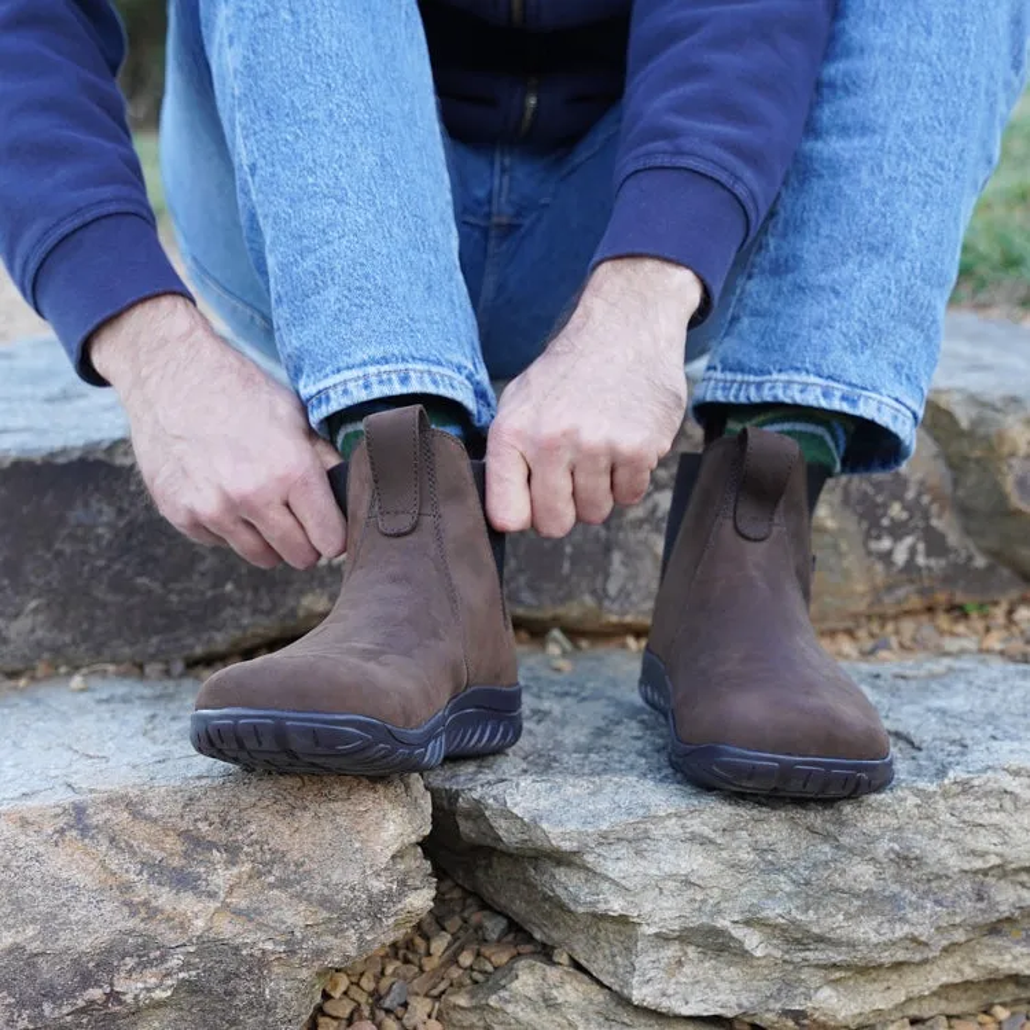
<question>Let me know the depth of the brown leather boot near (387, 629). In cm, please. Reply in plain English.</question>
<answer>Seen from the camera, the brown leather boot near (387, 629) lies at a depth of 106.8 cm.</answer>
<question>Is it the jean cuff near (812, 390) or the boot sole near (357, 736) that's farther from the camera? Reply in plain English.</question>
<answer>In terms of distance to the camera, between the jean cuff near (812, 390) and the boot sole near (357, 736) the larger belongs to the jean cuff.</answer>
<question>which one is more distant point (11, 486) or the sweatshirt cuff near (100, 280)
Reply in plain English.</question>
<answer>Of point (11, 486) and the sweatshirt cuff near (100, 280), the one with the larger depth is point (11, 486).</answer>
<question>The sweatshirt cuff near (100, 280) is how far from the boot sole near (357, 736) in cm? Reply in plain English.</question>
<answer>The vector from the boot sole near (357, 736) to the sweatshirt cuff near (100, 280) has a length of 33.4 cm.</answer>
